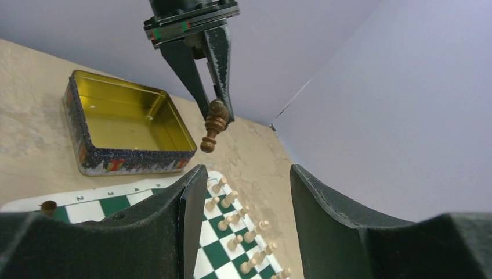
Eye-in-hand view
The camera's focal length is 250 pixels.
The gold tin is roughly 17.8 centimeters across.
The dark brown chess figurine @ x=217, y=118 appears at a camera distance of 19.8 centimeters.
